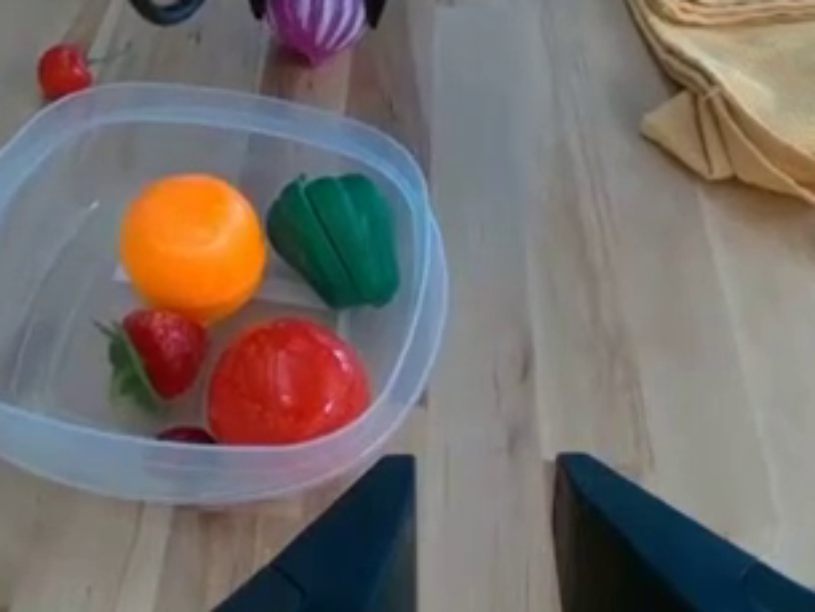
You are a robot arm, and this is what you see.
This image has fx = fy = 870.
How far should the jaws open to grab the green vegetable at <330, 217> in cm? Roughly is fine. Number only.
5
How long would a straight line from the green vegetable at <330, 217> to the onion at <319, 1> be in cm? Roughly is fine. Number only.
15
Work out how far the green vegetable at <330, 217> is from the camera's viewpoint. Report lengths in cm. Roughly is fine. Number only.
33
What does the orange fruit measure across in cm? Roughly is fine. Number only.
5
